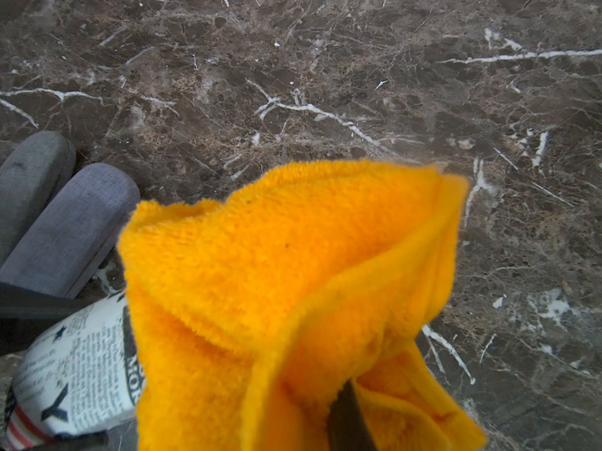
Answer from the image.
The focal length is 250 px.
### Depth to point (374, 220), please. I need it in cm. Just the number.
7.5

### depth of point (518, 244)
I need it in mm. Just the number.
229

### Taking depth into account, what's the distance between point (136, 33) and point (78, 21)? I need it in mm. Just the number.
94

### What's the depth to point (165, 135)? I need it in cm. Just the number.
29.9

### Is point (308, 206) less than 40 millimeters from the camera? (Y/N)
N

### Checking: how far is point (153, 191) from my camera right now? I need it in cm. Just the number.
28.5

